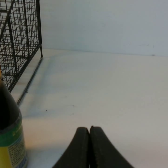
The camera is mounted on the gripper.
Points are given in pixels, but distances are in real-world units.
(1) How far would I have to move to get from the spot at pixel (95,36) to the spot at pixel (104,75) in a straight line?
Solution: around 12.0 cm
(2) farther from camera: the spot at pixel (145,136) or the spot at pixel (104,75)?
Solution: the spot at pixel (104,75)
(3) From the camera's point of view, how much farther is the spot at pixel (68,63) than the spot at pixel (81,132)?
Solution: around 39.8 cm
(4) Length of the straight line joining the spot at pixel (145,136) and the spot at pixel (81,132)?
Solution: around 24.7 cm
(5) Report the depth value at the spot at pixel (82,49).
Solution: around 55.3 cm
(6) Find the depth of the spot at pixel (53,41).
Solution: around 54.7 cm
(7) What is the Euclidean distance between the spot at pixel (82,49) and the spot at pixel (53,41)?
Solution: around 7.8 cm
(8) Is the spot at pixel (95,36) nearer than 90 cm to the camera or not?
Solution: yes
